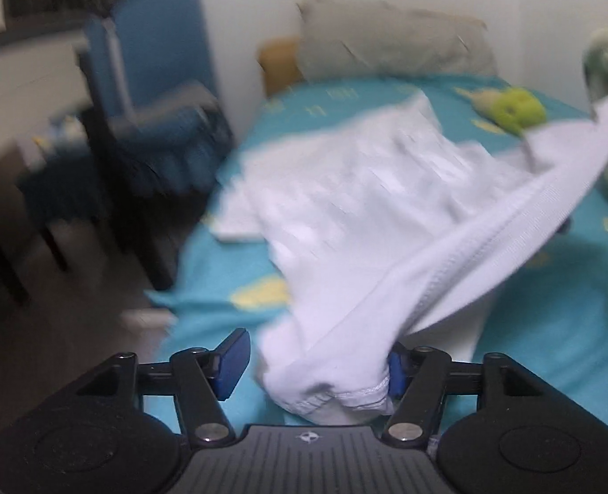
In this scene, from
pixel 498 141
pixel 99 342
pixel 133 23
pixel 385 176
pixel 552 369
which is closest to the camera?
pixel 552 369

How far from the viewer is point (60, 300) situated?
954 millimetres

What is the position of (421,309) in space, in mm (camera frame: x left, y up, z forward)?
(-50, -26, 132)

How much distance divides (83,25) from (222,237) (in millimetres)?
597

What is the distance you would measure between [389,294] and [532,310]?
148 millimetres

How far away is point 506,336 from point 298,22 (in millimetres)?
1239

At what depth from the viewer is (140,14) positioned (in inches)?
36.19

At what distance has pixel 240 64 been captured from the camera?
1124mm

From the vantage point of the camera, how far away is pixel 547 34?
81.5 centimetres

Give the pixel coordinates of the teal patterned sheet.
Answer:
(572,324)

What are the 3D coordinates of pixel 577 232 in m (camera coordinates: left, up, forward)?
(-0.293, 0.018, 0.263)

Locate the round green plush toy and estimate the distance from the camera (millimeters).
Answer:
[517,110], 526 millimeters

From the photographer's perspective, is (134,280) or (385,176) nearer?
(385,176)

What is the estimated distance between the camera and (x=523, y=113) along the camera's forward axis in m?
0.519

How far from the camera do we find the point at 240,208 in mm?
340

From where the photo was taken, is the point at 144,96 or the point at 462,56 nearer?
the point at 462,56

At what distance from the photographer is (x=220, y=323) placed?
0.819 ft

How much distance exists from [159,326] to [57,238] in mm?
895

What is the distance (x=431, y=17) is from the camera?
887mm

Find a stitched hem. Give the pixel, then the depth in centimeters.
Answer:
(439, 284), 13.1 centimeters
